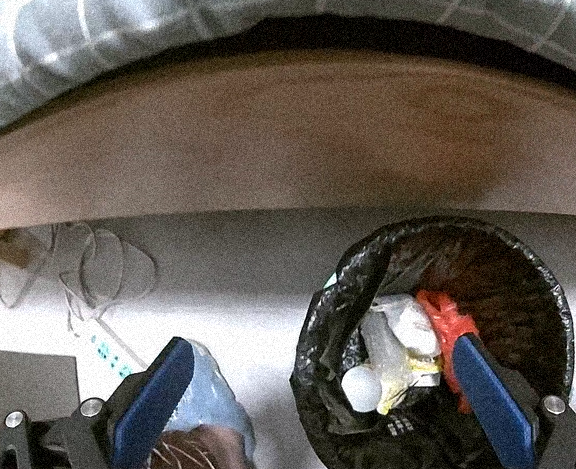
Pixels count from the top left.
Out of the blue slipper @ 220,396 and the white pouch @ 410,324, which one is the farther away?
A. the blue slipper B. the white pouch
A. the blue slipper
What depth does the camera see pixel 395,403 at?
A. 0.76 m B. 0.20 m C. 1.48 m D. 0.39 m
D. 0.39 m
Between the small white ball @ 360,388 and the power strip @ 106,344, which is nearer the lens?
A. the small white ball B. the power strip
A. the small white ball
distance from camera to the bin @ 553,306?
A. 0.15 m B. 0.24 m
B. 0.24 m
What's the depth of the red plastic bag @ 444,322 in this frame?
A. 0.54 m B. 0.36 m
B. 0.36 m
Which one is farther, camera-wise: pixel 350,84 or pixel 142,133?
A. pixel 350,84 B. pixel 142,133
B. pixel 142,133
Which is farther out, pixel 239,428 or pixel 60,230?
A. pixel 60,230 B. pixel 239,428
A. pixel 60,230
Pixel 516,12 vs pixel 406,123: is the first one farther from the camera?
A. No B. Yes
A. No
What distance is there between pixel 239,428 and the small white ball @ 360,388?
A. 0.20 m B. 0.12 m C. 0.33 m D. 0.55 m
A. 0.20 m
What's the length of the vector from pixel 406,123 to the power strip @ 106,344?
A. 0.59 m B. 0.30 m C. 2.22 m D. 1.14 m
A. 0.59 m
